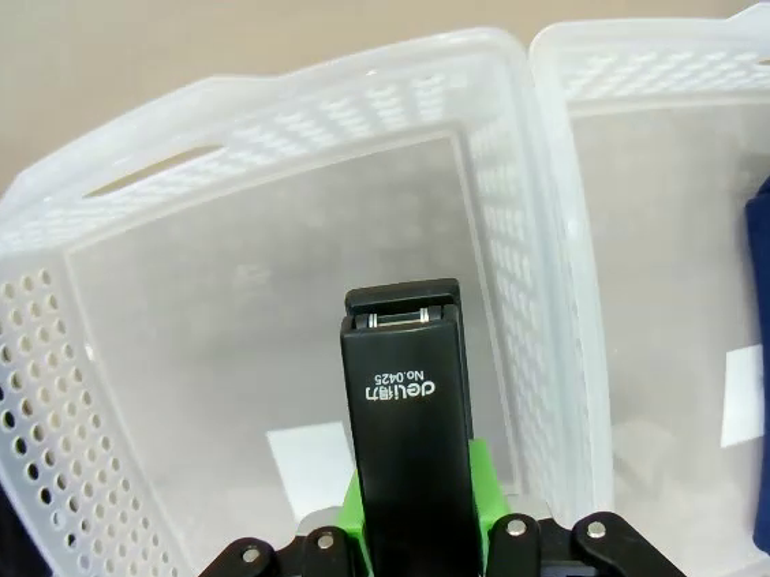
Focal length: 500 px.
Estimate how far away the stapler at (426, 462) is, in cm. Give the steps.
True span ≈ 2.7 cm
Opposite edges: (358, 469), (469, 458)
Apparent span = sqrt((469 - 358)^2 + (469 - 458)^2) = 112 px
Depth = focal length * true span / apparent span = 500 * 2.7 / 112 = 12.1 cm
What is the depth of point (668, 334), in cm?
18.5
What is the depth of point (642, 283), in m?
0.179
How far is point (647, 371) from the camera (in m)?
0.190
